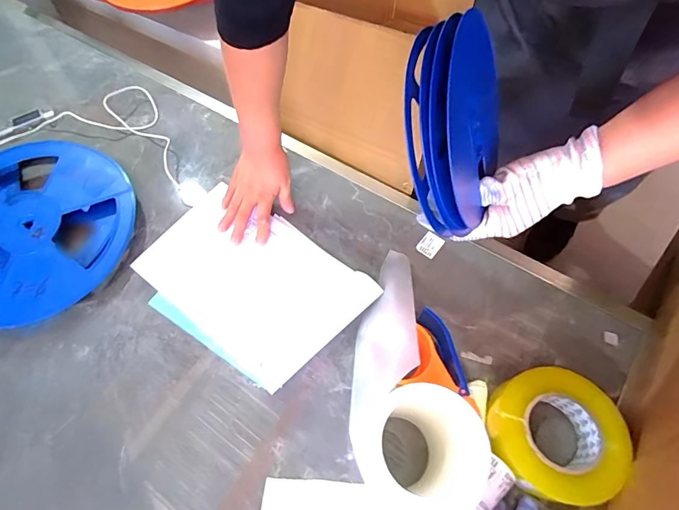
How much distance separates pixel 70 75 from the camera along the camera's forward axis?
78.4 centimetres

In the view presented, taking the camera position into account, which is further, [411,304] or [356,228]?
[356,228]

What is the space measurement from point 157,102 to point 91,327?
0.443m

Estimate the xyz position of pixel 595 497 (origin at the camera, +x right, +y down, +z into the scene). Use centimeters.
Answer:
(26.5, 25.1, 43.6)

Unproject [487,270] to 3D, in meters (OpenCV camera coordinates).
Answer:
(0.220, 0.024, 0.616)

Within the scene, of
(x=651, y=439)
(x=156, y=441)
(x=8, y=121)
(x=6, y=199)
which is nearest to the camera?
(x=651, y=439)

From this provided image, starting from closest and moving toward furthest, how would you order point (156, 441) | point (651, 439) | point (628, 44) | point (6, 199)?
point (628, 44) < point (651, 439) < point (156, 441) < point (6, 199)

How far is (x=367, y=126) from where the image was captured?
0.647 m

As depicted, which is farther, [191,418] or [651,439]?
[191,418]

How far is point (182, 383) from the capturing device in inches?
20.89

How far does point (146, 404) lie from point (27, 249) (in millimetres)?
307

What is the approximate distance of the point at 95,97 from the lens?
755 millimetres

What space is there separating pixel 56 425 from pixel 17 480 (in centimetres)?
7.1

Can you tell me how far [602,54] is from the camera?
1.245 feet

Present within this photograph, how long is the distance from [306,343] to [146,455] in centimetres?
24.3

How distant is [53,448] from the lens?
19.27 inches

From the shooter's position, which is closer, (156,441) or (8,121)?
(156,441)

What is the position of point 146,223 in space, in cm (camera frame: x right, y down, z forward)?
(-31.7, -5.1, 63.8)

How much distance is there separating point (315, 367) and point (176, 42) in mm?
930

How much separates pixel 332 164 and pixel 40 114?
0.563 metres

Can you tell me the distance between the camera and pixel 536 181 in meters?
0.369

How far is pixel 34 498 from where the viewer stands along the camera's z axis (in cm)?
46.2

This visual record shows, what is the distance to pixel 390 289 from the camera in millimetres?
552
